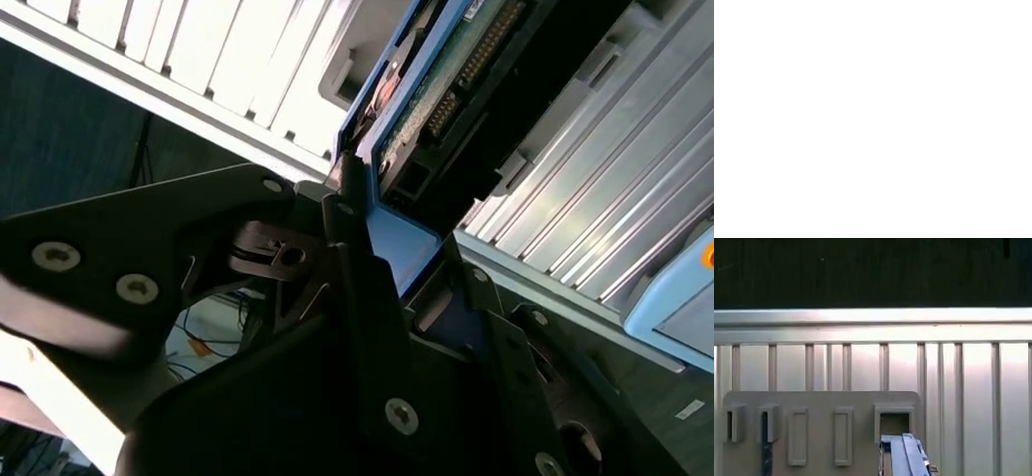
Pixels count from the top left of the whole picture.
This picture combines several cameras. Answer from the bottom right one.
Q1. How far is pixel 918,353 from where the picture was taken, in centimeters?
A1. 42.0

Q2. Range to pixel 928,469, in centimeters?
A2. 19.5

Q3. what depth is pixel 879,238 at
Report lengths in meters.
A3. 1.228

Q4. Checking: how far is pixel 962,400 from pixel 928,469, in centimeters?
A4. 23.2

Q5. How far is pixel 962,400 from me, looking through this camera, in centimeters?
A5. 41.7

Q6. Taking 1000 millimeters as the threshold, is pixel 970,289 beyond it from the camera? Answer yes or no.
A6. yes

